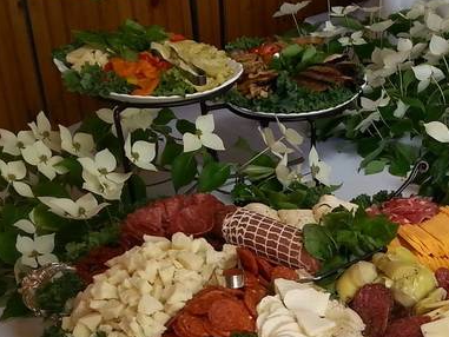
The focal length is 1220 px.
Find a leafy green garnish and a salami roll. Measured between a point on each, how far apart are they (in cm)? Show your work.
Leafy green garnish: pixel (347, 238), depth ≈ 142.6 cm
Salami roll: pixel (268, 239), depth ≈ 144.5 cm
Offset in the image plane ≈ 9.4 cm
Depth offset = 144.5 − 142.6 = 1.9 cm
Distance = √(offset in the image plane² + depth offset²) = √(9.4² + 1.9²) = 9.6 cm
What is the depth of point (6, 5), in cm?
226.1
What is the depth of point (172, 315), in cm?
134.1
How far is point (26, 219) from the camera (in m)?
1.54
